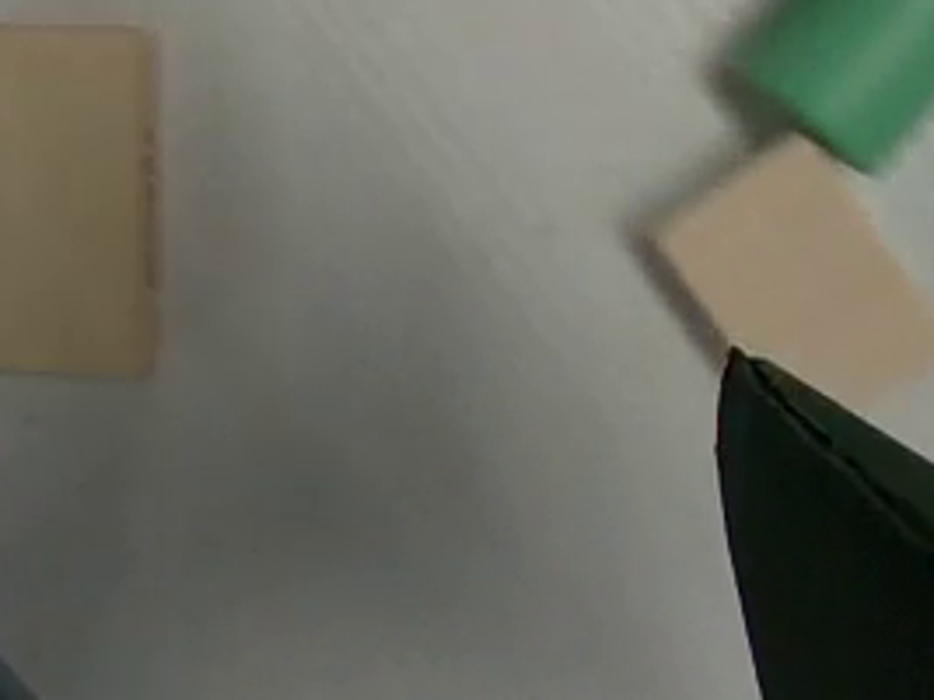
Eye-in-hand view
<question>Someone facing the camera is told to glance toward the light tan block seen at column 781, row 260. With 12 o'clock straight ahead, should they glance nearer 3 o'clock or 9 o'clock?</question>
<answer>9 o'clock</answer>
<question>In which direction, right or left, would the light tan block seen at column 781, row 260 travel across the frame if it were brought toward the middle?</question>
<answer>left</answer>
